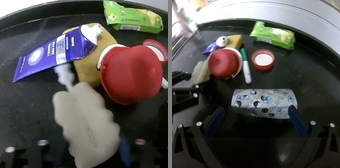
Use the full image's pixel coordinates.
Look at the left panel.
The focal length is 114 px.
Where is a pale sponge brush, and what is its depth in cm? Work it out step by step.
Position in the image: (88, 126)
Edges: (58, 125), (105, 102)
Span in pixels = √((105 - 58)² + (125 - 102)²) = 52 px
Actual span ≈ 4.6 cm
Distance from the camera = focal length · actual span / span in pixels = 114 · 4.6 / 52 = 10.1 cm
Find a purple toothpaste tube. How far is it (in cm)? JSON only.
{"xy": [53, 55], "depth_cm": 13.4}
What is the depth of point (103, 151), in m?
0.08
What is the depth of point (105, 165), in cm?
10.8
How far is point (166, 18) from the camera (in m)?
0.20
